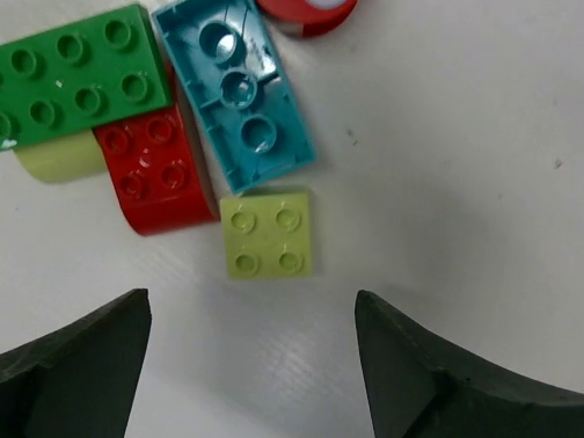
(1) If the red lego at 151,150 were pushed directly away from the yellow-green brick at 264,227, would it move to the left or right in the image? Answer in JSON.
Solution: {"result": "left"}
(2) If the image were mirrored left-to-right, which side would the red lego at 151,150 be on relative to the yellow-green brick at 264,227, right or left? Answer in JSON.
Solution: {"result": "right"}
